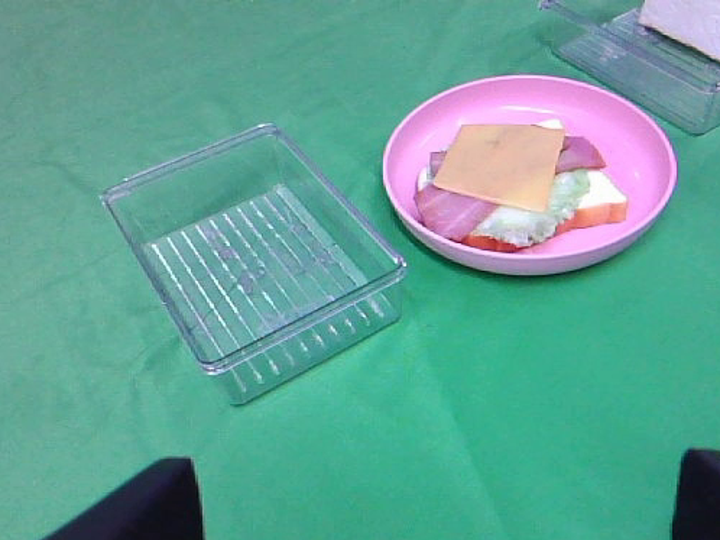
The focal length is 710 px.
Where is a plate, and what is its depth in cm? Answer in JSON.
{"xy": [635, 148], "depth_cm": 54.5}
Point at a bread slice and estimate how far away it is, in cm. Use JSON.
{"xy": [716, 28], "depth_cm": 62.5}
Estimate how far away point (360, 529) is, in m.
0.375
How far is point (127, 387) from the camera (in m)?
0.441
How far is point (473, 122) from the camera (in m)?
0.582
